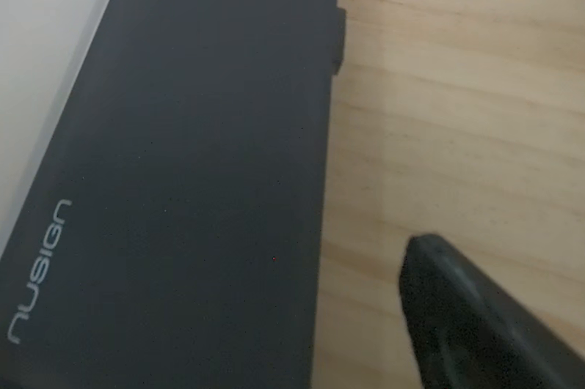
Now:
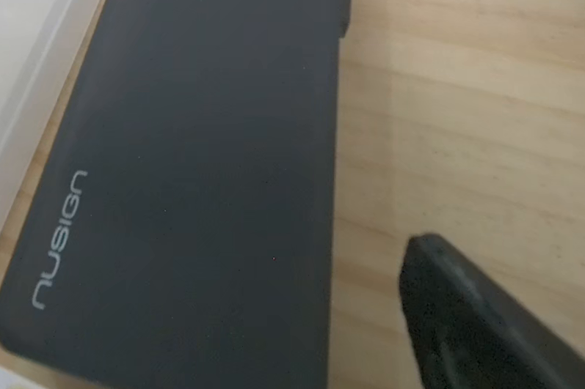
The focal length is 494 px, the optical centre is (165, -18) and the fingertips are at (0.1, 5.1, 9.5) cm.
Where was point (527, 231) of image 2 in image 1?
[559, 229]
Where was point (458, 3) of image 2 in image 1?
[475, 12]
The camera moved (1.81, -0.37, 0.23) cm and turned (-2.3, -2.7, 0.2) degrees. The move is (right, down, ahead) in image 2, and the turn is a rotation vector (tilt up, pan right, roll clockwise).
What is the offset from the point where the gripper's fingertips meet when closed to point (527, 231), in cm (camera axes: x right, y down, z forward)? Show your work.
In image 1: (559, 229)
Lens distortion: small
Without the rotation = (559, 229) rotated by (2.3, 2.7, -0.2) degrees = (591, 212)
Disparity in x = 591 - 527 = 64 px
Pixels from centre = 591 - 165 = 426 px
Depth = (focal length × move right - pixels from centre × move ahead) / disparity = (494 × 1.81 - 426 × 0.23) / 64 = (894.14 - 97.98) / 64 = 796.16 / 64 = 12.4 cm
Right of the camera ≈ 9.1 cm
Down from the camera ≈ 5.9 cm
From the fingertips = (right, down, depth) - fingertips = (9.1, 5.9, 12.4) - (0.1, 5.1, 9.5) = (9.0, 0.8, 2.9) cm
Between the fingers? no
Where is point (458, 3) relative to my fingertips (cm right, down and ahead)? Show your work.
In image 1: (475, 12)
Lens distortion: small
Without the rotation = (475, 12) rotated by (2.3, 2.7, -0.2) degrees = (508, -8)
Disparity in x = 508 - 458 = 50 px
Pixels from centre = 508 - 165 = 343 px
Depth = (focal length × move right - pixels from centre × move ahead) / disparity = (494 × 1.81 - 343 × 0.23) / 50 = (894.14 - 78.89) / 50 = 815.25 / 50 = 16.3 cm
Right of the camera = (x - centre x) × depth / focal length = (458 - 165) × 16.3 / 494 = 9.7 cm
Down from the camera = (y - centre y) × depth / focal length = (3 - (-18)) × 16.3 / 494 = 0.7 cm
From the fingertips = (right, down, depth) - fingertips = (9.7, 0.7, 16.3) - (0.1, 5.1, 9.5) = (9.6, -4.4, 6.8) cm
Between the fingers? no
